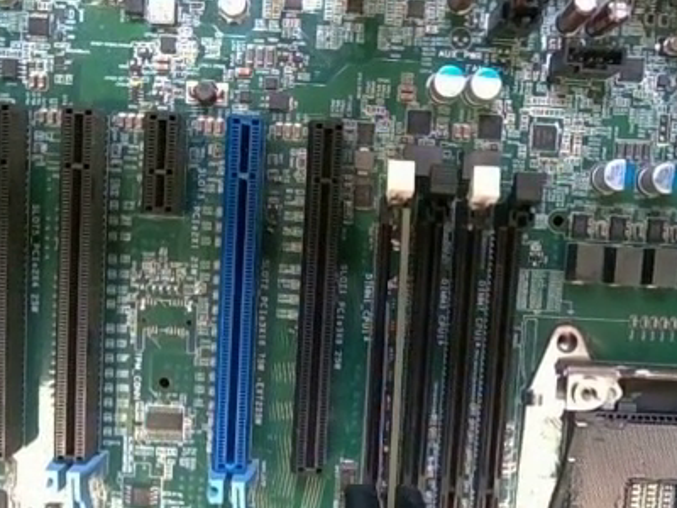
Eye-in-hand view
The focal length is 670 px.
Q: Find the real distance, not the image one, between the white latches near <401, 180> and pixel <298, 11>.
A: approximately 5.4 centimetres
Q: Compute the depth of pixel <434, 171> in camera coordinates.
A: approximately 16.1 centimetres
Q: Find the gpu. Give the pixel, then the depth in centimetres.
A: not in frame
